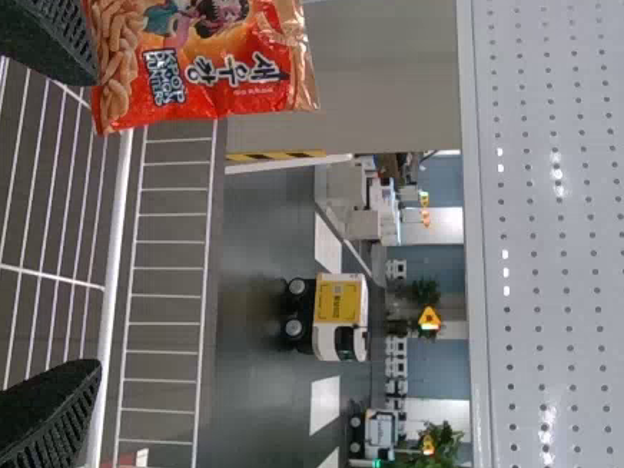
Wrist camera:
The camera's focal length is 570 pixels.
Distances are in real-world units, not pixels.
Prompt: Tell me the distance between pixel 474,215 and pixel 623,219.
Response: 12.7 cm.

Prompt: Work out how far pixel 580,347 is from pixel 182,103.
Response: 41.6 cm.

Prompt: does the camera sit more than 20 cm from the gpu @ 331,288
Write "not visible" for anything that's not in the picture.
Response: not visible

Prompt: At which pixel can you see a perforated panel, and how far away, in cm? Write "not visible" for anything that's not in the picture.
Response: 580,311, 47.3 cm

